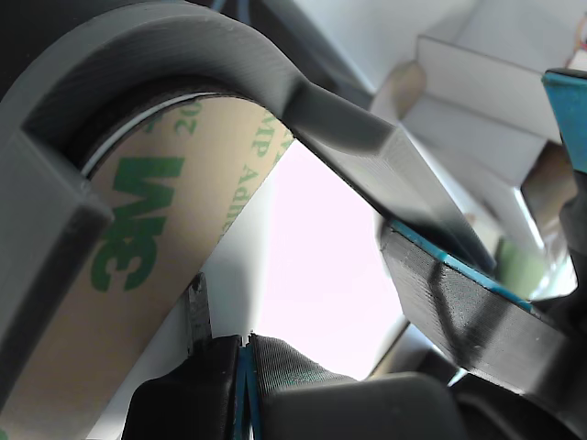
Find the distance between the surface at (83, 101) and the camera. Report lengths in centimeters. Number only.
8.1
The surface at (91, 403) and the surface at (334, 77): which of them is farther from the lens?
surface at (334, 77)
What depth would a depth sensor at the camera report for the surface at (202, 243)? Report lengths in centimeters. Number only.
10.4
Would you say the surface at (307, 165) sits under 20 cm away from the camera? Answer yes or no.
yes
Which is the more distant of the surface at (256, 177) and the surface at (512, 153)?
surface at (512, 153)
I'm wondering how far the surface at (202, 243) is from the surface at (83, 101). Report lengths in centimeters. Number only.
3.3
